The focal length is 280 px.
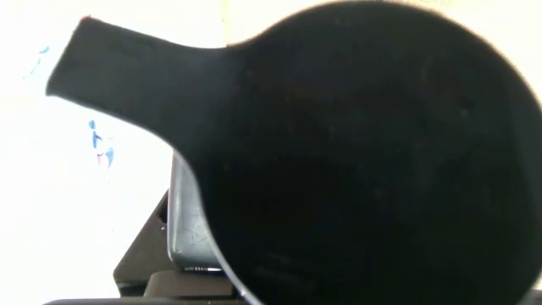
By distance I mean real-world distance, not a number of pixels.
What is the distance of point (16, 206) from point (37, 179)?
44mm

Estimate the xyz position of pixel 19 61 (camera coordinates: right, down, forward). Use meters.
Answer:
(-0.223, -0.080, 0.244)

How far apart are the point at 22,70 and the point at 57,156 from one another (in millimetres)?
81

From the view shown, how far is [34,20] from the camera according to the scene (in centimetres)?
23.4

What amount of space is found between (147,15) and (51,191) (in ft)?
0.653

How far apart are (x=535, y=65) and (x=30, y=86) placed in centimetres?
43.0

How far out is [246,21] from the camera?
0.761 feet

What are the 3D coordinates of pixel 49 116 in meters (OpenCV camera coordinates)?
(-0.206, -0.033, 0.256)

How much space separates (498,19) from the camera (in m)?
0.218

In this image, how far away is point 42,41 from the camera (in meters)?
0.239

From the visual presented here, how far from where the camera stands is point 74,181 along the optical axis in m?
0.271

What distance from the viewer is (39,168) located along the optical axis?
0.270 metres

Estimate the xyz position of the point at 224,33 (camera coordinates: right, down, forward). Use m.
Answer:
(-0.039, -0.101, 0.235)

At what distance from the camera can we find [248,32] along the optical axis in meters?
0.234

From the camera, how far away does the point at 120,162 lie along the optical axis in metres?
0.260

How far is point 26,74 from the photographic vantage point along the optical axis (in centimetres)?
24.7

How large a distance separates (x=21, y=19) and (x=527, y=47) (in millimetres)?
417
